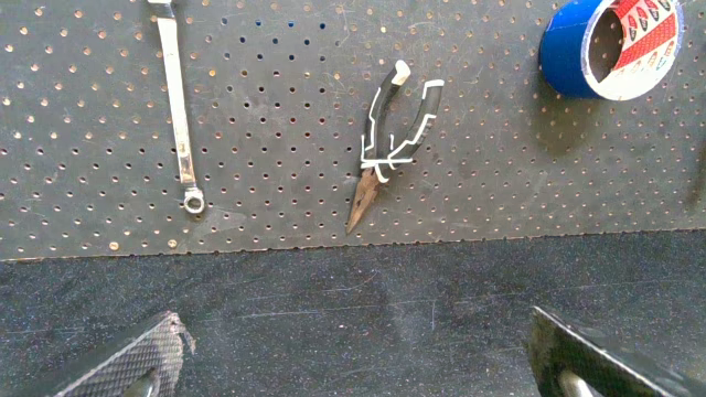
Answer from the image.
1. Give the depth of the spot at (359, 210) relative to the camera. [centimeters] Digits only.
35.6
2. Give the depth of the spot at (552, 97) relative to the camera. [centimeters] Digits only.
34.5
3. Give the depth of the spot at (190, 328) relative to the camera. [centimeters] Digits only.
27.5
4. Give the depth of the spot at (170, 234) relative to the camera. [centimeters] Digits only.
33.8
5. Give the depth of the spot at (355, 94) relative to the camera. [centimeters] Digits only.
31.6
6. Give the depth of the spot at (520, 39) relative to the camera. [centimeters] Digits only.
32.0
